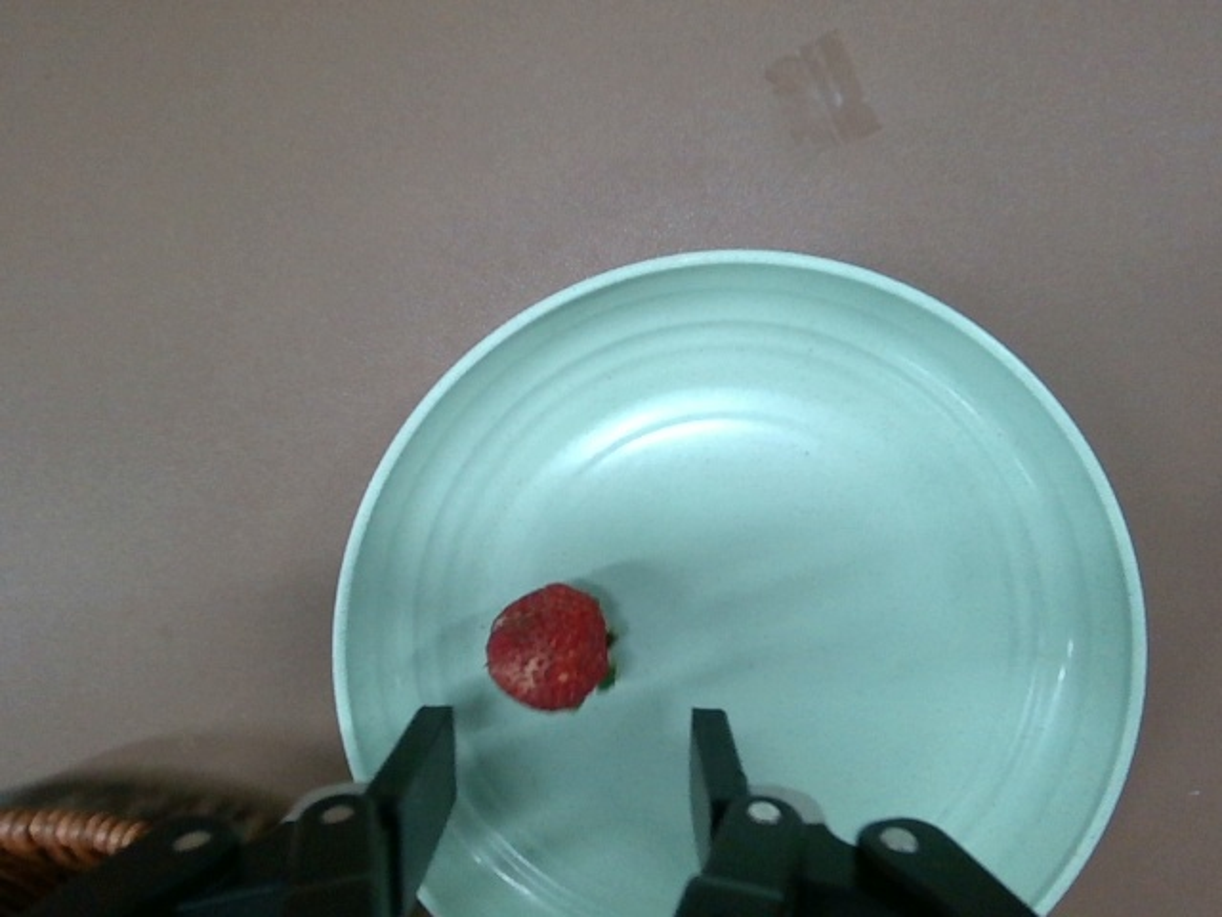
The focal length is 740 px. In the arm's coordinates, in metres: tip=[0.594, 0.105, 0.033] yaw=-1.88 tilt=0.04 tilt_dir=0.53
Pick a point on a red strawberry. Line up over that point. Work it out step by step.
Red strawberry: at (548, 640)
Where the gripper would land: (577, 716)
Error right in the image ≈ -0.006 m
Error up in the image ≈ 0.020 m
Image right, in the arm's axes = (cos(yaw), sin(yaw)) = (cos(-1.88), sin(-1.88)) = (-0.304, -0.953)
Image up, in the arm's axes = (-sin(yaw), cos(yaw)) = (0.953, -0.304)
Move = error right × image right + error up × image up = -0.006 × (-0.304, -0.953) + 0.020 × (0.953, -0.304) = (0.021, 0.000) m
Goal = tip + move = (0.594, 0.105) + (0.021, 0.000) = (0.615, 0.105) m
Distance to move = √(0.021² + 0.000²) = 0.021 m
Lined up already (within 0.02 m)? 0.021 ≥ 0.02, so no
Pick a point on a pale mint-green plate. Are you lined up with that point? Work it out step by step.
Pale mint-green plate: at (842, 526)
Where the gripper would land: (577, 716)
Error right in the image ≈ 0.070 m
Error up in the image ≈ 0.042 m
Image right, in the arm's axes = (cos(yaw), sin(yaw)) = (cos(-1.88), sin(-1.88)) = (-0.304, -0.953)
Image up, in the arm's axes = (-sin(yaw), cos(yaw)) = (0.953, -0.304)
Move = error right × image right + error up × image up = 0.070 × (-0.304, -0.953) + 0.042 × (0.953, -0.304) = (0.019, -0.079) m
Goal = tip + move = (0.594, 0.105) + (0.019, -0.079) = (0.613, 0.026) m
Distance to move = √(0.019² + (-0.079)²) = 0.081 m
Lined up (within 0.02 m)? 0.081 ≥ 0.02, so no
